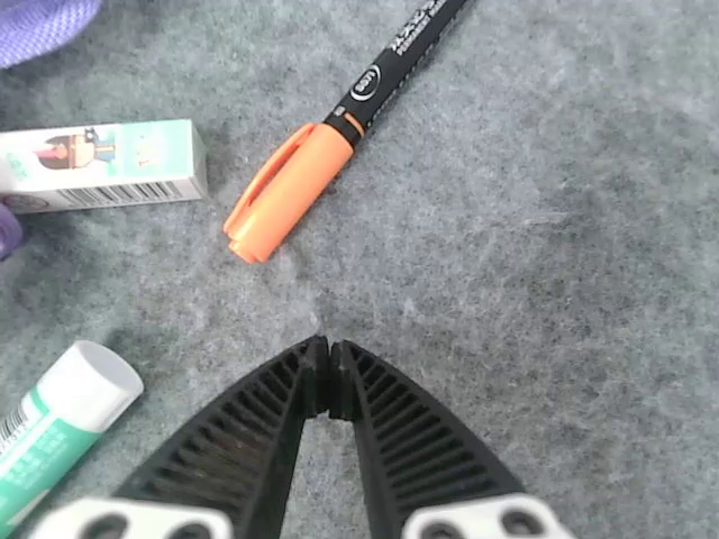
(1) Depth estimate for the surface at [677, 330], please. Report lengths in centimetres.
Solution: 14.3 cm
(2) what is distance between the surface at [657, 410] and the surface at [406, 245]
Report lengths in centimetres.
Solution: 8.3 cm
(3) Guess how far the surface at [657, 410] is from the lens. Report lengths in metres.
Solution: 0.140 m
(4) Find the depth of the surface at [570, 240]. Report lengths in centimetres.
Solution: 14.4 cm
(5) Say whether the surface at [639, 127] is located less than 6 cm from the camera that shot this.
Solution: no
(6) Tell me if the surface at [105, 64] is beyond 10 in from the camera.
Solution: no
